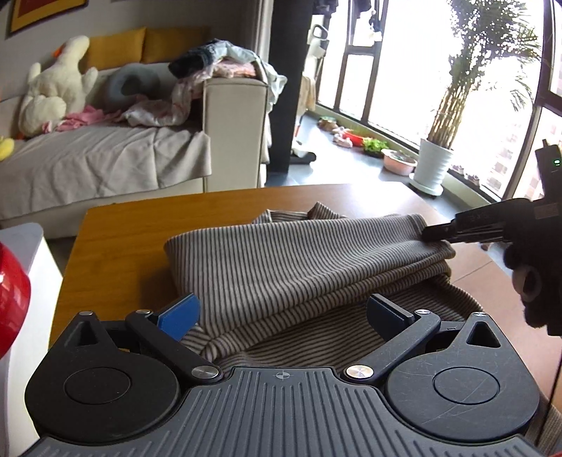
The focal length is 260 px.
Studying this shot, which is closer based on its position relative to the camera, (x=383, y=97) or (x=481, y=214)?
(x=481, y=214)

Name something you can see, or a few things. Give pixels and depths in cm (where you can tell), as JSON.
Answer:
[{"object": "striped garment", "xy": [299, 260]}, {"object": "wooden worktop", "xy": [123, 232], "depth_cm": 28.5}]

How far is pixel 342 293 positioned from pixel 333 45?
13.742ft

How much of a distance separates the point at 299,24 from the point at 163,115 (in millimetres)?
950

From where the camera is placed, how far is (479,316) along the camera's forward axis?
7.6 cm

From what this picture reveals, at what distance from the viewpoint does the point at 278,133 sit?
5.015ft

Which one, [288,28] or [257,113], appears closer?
[257,113]

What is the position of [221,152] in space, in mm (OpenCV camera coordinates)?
(-226, -303, 953)

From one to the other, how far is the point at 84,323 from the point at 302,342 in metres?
0.16

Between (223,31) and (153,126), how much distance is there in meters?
0.93

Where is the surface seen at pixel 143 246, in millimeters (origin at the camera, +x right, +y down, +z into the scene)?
(-157, 17, 271)

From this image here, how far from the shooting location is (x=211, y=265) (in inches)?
7.85

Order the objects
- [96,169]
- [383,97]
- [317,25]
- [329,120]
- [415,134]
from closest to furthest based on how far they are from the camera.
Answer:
[96,169] < [317,25] < [415,134] < [383,97] < [329,120]

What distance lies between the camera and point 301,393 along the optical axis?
5.3 centimetres

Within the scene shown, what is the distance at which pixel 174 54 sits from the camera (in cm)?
120.7

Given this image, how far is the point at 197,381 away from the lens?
58mm

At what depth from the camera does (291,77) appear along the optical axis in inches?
52.67

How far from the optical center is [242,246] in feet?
0.70
